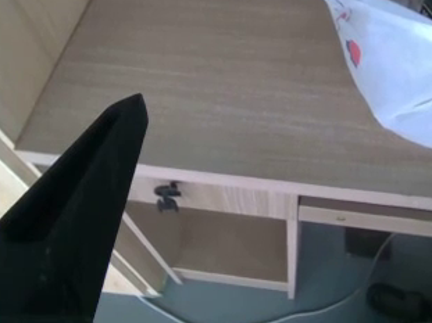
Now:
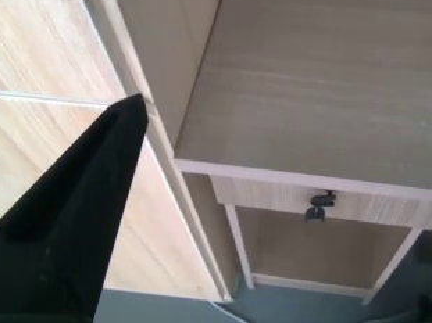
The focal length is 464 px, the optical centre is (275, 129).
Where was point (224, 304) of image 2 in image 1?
[151, 298]
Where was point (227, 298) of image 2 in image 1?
[151, 292]
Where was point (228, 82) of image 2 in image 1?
[81, 75]
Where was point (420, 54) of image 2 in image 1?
[277, 46]
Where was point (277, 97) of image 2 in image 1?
[125, 89]
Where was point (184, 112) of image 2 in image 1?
[32, 105]
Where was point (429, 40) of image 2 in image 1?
[290, 32]
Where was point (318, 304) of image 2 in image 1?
[245, 298]
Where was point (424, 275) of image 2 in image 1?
[353, 269]
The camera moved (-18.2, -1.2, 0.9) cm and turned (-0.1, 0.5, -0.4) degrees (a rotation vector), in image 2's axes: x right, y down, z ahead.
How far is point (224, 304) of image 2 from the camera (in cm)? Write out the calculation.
Match in image 1: (151, 298)
Lens distortion: small
Corrected for the turn = (151, 298) rotated by (0.1, -0.5, 0.4) degrees = (146, 297)
Shift in x = 146 − 224 = -78 px
Pixels from centre = 146 − 275 = -129 px
Depth = (focal length × move right − pixels from centre × move ahead) ÷ shift = (464 × (-18.2) − (-129) × 0.9) ÷ (-78) = (-8444.8 − (-116.1)) ÷ (-78) = -8328.7 ÷ (-78) = 106.8 cm
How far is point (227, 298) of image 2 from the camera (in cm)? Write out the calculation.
Match in image 1: (151, 292)
Lens distortion: small
Corrected for the turn = (151, 292) rotated by (0.1, -0.5, 0.4) degrees = (146, 291)
Shift in x = 146 − 227 = -81 px
Pixels from centre = 146 − 275 = -129 px
Depth = (focal length × move right − pixels from centre × move ahead) ÷ shift = (464 × (-18.2) − (-129) × 0.9) ÷ (-81) = (-8444.8 − (-116.1)) ÷ (-81) = -8328.7 ÷ (-81) = 102.8 cm
